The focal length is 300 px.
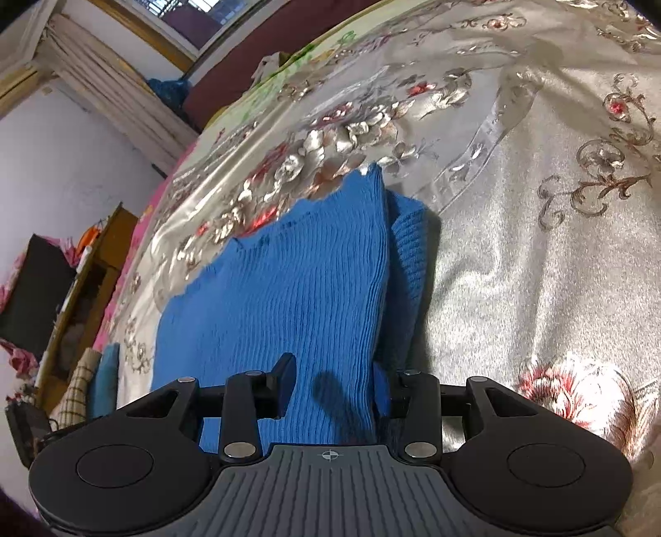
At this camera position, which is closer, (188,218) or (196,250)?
(196,250)

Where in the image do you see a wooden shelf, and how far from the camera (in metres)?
[95, 281], 1.212 metres

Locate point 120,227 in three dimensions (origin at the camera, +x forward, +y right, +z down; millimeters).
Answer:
(1337, -1121, -303)

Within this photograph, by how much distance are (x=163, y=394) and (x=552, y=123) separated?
262 mm

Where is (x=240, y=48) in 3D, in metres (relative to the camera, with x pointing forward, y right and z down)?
(1.537, -0.609, -1.575)

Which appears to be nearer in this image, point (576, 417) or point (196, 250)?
point (576, 417)

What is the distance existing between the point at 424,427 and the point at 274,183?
1.255 feet

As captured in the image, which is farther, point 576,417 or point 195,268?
point 195,268

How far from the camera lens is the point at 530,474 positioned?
4.3 centimetres

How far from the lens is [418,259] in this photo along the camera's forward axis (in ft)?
0.602

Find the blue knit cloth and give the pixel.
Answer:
(298, 298)

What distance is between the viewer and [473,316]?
0.516ft

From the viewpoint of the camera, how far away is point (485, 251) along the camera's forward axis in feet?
0.547

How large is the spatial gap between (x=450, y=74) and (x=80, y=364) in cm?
75.9

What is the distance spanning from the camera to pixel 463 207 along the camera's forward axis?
0.624ft

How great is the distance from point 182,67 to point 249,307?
2.467 metres

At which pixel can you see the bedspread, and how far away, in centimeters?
[537, 269], 13.8 centimeters

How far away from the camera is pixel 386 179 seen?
0.847 ft

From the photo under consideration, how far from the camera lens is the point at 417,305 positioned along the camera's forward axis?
0.177m

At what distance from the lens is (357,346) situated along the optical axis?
0.139 meters
